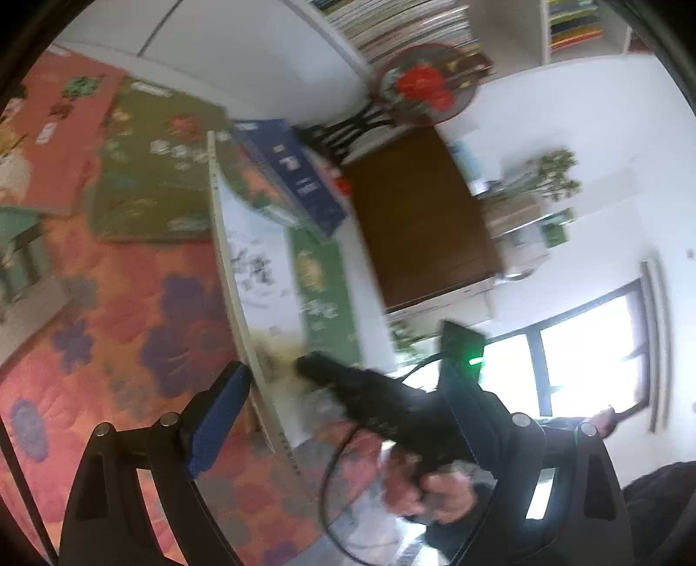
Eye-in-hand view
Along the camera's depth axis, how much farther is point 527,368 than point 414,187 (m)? 0.953
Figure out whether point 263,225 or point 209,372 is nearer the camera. point 209,372
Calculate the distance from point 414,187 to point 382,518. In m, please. 0.585
